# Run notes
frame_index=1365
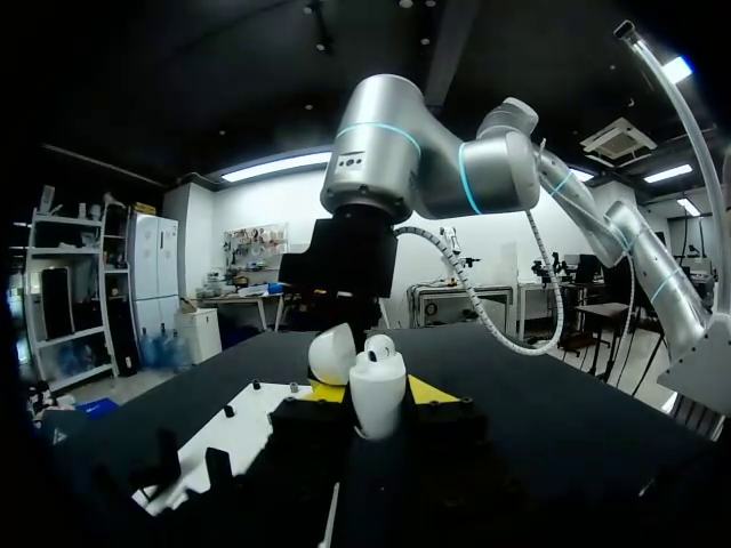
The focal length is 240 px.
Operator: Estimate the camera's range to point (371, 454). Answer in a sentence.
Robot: It's 0.6 feet away.
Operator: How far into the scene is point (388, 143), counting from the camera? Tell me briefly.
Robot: Somewhere near 0.6 feet.
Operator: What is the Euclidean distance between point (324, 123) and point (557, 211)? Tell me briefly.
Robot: ~12.4 feet
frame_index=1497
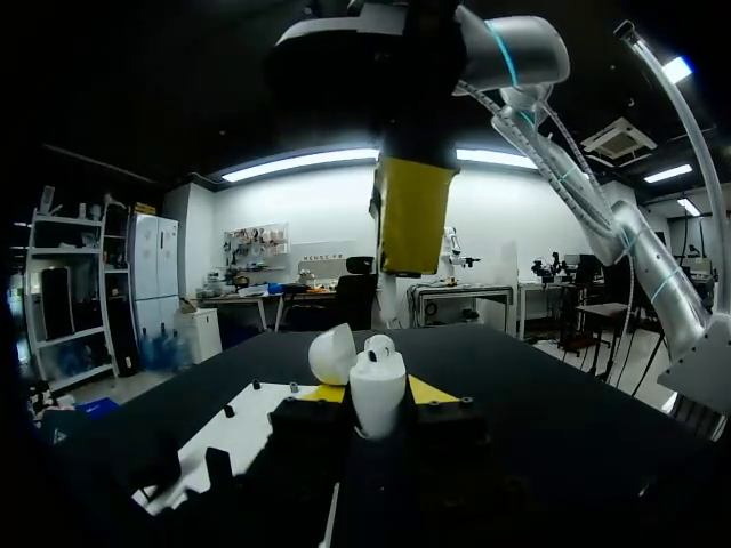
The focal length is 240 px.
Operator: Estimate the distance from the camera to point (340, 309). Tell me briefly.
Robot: Looks like 6.9 feet.
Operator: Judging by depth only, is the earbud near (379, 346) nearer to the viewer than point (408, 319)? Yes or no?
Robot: Yes
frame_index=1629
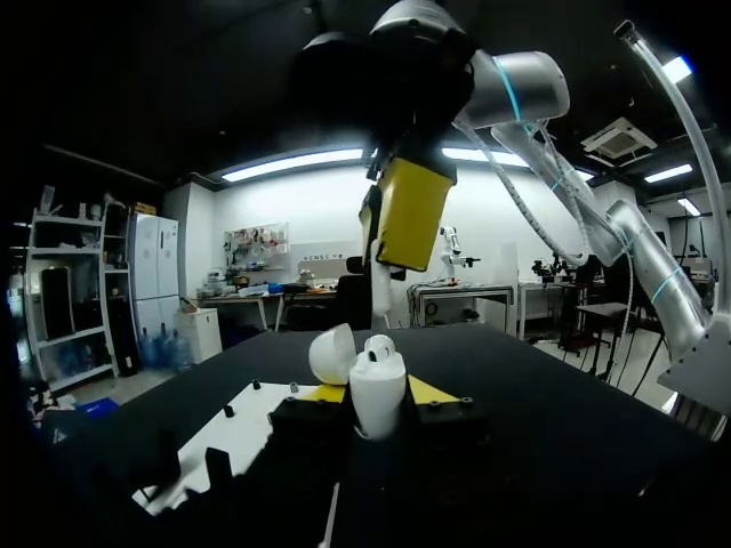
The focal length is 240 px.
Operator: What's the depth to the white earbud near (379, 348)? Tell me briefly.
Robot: 0.4 feet, roughly.
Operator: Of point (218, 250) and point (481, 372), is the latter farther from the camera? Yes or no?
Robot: No
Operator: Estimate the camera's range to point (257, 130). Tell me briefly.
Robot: Somewhere near 8.6 feet.
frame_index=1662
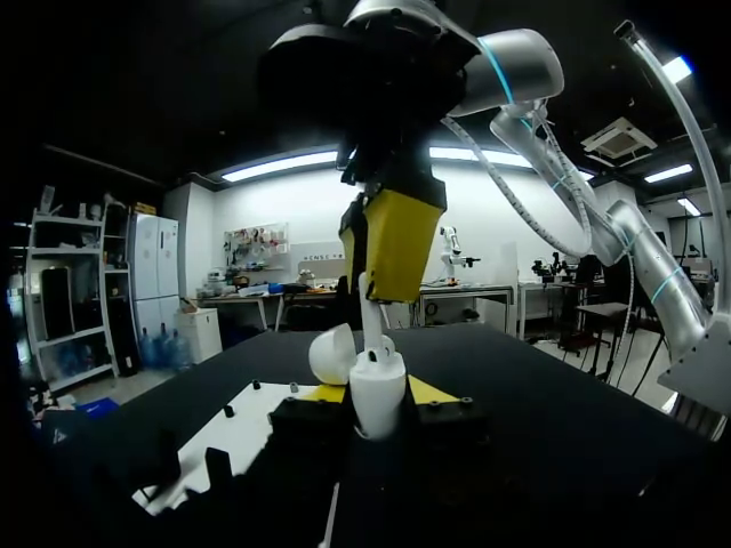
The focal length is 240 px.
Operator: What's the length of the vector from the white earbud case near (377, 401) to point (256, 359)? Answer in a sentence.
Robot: It comes to 1.4 feet.
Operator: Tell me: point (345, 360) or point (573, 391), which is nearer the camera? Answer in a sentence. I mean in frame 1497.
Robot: That would be point (345, 360).
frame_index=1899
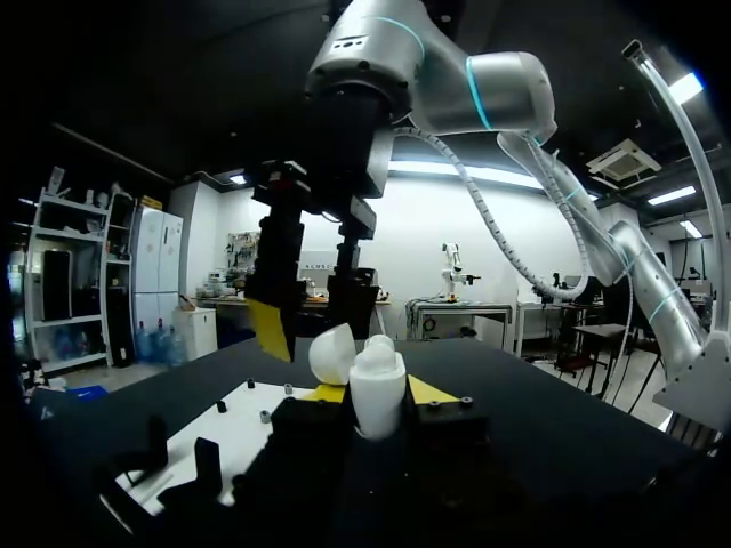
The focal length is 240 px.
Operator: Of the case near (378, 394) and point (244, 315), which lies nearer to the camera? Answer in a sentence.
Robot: The closer one is the case near (378, 394).
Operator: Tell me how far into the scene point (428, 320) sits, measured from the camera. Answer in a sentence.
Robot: Point (428, 320) sits about 8.9 feet away.
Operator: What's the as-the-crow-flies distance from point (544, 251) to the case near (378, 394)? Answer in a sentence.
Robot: That's roughly 12.7 feet.
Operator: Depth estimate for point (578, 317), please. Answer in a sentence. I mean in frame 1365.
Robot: I'd say 8.3 feet.
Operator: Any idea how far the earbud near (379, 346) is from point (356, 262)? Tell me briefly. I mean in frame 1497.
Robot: Roughly 6.5 feet.
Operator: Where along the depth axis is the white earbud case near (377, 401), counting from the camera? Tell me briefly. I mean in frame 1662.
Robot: Looks like 0.3 feet.
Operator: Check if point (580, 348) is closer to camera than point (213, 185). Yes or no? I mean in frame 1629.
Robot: Yes
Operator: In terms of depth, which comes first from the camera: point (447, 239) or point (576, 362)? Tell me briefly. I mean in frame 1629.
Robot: Point (576, 362).
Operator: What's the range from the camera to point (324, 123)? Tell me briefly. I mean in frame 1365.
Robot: 9.0 feet from the camera.
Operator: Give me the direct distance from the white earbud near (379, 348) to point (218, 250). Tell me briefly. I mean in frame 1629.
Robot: Straight line: 13.4 feet.
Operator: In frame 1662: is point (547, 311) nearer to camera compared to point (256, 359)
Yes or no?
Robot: No
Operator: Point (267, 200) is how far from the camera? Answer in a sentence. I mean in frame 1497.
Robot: It's 10.4 feet away.
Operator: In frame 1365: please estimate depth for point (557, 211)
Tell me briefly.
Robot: About 9.8 feet from the camera.
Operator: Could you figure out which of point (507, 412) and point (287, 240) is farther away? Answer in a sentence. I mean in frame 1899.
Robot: Point (507, 412) is further away.
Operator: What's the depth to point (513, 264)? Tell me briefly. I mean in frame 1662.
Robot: Maybe 8.4 feet.
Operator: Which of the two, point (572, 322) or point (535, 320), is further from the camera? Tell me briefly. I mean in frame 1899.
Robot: Probably point (535, 320).
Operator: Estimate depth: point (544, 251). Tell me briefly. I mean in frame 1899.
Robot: About 10.0 feet from the camera.
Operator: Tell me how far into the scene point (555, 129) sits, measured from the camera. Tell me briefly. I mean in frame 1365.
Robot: Somewhere near 8.1 feet.
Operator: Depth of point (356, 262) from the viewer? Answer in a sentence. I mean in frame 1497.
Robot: The depth is 6.8 feet.
